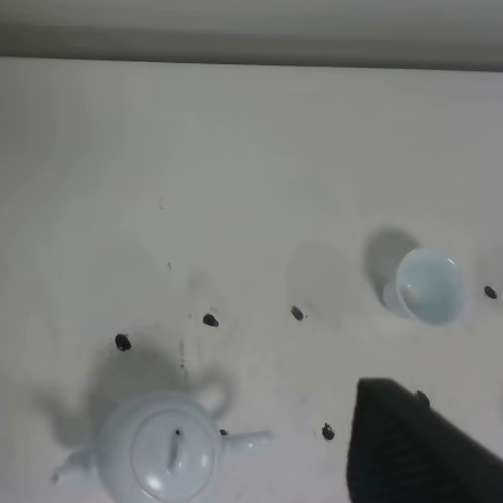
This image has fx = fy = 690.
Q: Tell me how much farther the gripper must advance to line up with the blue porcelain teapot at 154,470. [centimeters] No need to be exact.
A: Around 19 cm to go.
